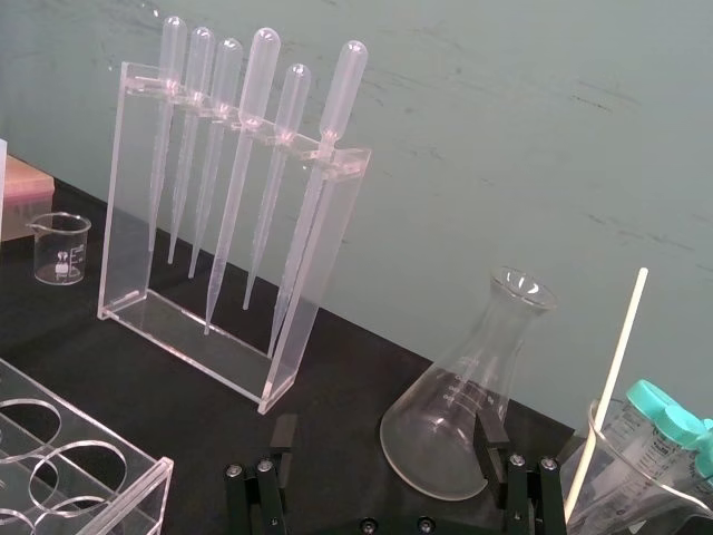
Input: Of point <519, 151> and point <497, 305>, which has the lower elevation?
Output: It's point <497, 305>.
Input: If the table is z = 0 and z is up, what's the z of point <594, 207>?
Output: It's 16.1 centimeters up.
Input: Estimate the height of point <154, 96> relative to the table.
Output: It's 17.3 centimeters up.
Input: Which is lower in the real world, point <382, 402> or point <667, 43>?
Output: Point <382, 402> is lower.
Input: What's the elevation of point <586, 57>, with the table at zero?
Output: It's 31.9 centimeters up.
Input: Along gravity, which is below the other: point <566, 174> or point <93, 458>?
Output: It's point <93, 458>.
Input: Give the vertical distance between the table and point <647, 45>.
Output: Its height is 34.8 centimeters.
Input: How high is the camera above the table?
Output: The camera is at 23.0 centimeters.
